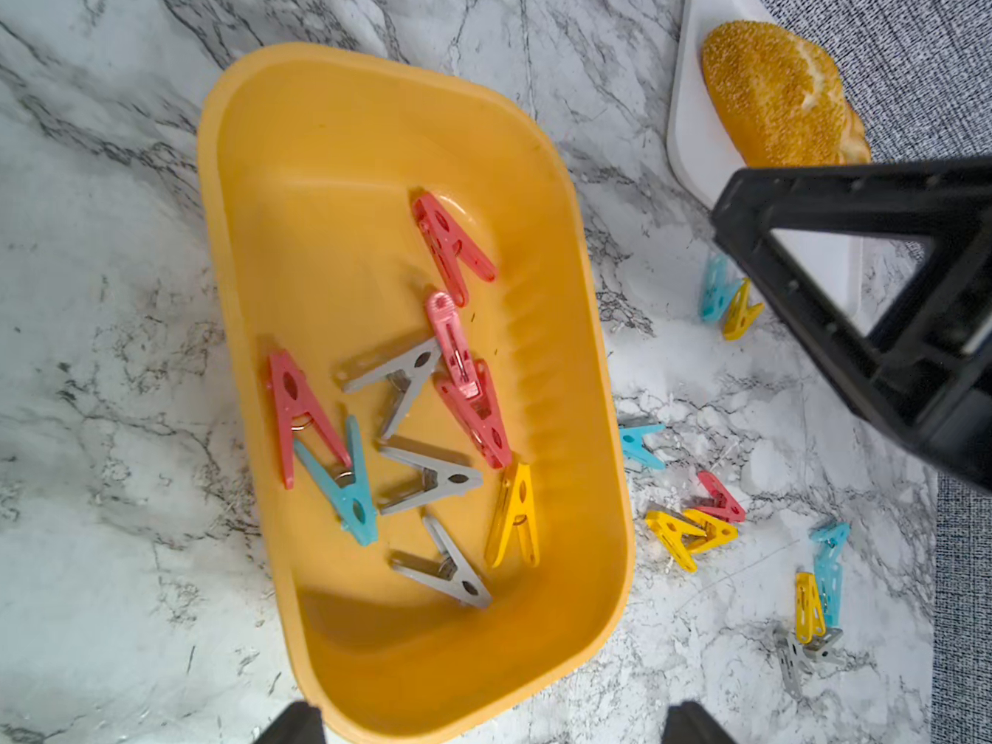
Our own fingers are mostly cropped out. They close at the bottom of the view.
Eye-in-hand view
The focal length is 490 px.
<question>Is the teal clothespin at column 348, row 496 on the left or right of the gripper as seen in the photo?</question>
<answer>left</answer>
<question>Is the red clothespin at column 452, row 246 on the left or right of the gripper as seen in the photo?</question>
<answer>left</answer>
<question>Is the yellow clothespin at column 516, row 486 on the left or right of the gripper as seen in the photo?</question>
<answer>right</answer>
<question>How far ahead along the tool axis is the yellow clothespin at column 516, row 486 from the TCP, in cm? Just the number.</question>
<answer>17</answer>
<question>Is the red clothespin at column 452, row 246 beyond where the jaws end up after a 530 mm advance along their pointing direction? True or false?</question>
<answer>False.</answer>
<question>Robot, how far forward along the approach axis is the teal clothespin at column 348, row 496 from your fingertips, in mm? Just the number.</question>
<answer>124</answer>
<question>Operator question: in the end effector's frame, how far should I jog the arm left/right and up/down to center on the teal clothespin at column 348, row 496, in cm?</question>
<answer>left 6 and down 3</answer>
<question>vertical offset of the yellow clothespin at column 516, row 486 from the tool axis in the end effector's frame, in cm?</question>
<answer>down 5</answer>
